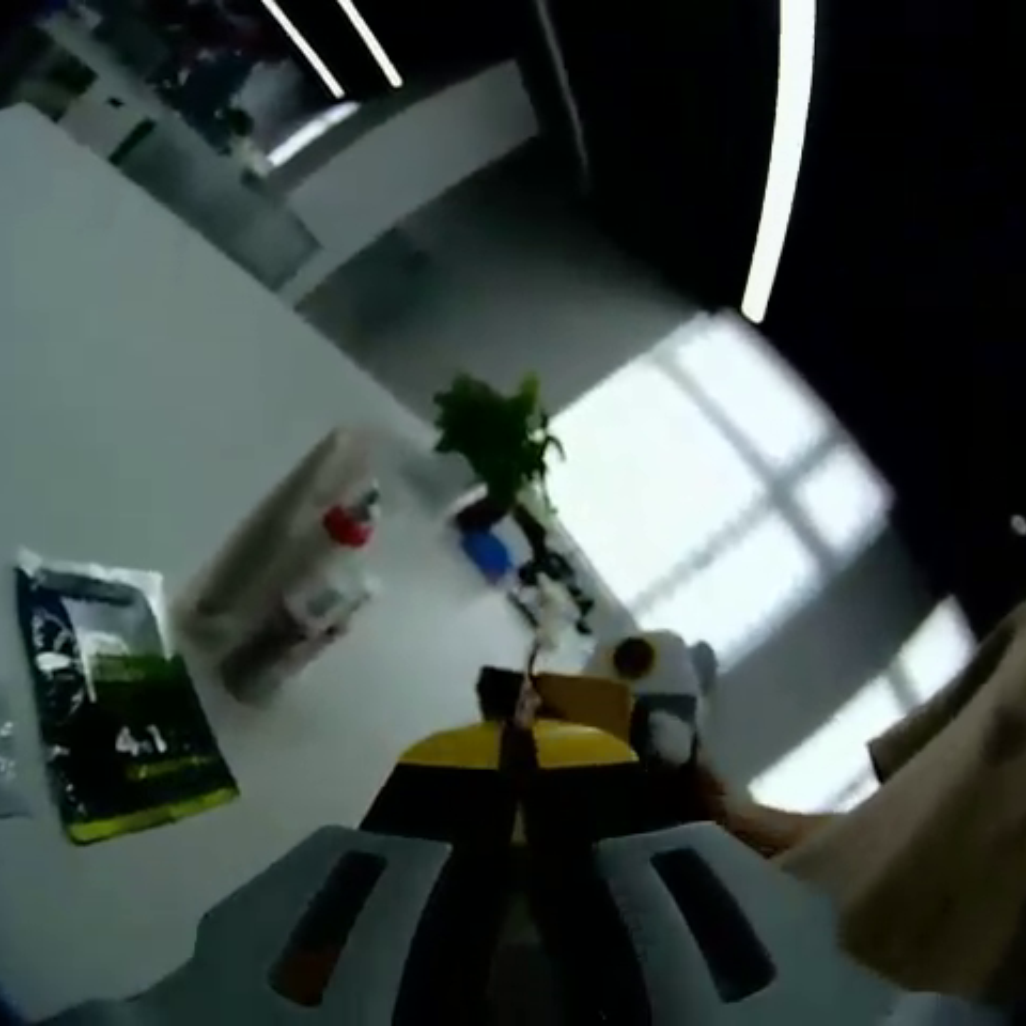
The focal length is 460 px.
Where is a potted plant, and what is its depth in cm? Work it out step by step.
Location: (499, 432)
Edge pixels: (481, 380), (516, 510)
Apparent size = √((516 − 481)² + (510 − 380)²) = 135 px
True size ≈ 34.4 cm
Distance = focal length × true size / apparent size = 460 × 34.4 / 135 = 117.2 cm
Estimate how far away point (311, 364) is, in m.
0.879
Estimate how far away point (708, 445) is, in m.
2.286
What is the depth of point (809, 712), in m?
1.887
